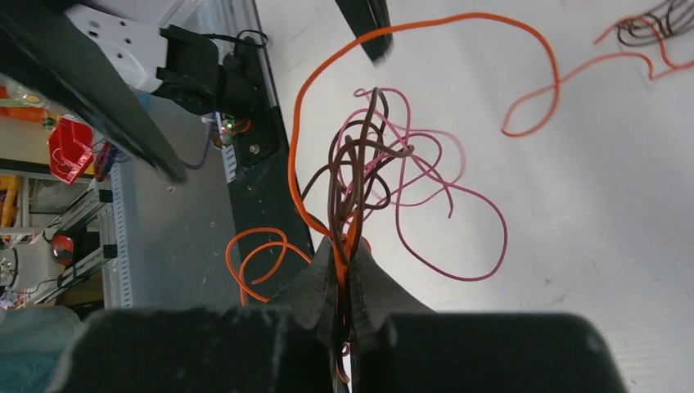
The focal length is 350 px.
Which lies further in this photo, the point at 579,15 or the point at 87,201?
the point at 87,201

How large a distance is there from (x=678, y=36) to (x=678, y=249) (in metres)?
0.16

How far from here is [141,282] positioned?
672 mm

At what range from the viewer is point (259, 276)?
0.49 meters

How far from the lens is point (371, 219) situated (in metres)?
0.39

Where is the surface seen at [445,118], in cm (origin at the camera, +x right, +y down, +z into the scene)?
(10.1, -8.0, 35.6)

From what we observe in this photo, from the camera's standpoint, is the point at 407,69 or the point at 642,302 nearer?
the point at 642,302

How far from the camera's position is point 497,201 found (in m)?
0.32

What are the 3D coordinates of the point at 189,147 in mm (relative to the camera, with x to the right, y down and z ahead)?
(-274, -87, 617)

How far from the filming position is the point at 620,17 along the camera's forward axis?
0.916 feet

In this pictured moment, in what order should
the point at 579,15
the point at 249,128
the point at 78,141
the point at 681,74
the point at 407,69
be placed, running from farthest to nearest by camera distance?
the point at 78,141 → the point at 249,128 → the point at 407,69 → the point at 579,15 → the point at 681,74

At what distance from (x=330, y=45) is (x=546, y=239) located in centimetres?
33.9

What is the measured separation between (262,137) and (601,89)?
0.39 meters

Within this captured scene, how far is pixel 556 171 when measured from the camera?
296mm

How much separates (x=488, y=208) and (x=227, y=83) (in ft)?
1.21

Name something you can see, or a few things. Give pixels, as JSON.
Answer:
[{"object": "cables", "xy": [372, 169]}]

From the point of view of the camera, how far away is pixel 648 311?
256 millimetres

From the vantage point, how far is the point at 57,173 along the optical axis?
1.23 metres
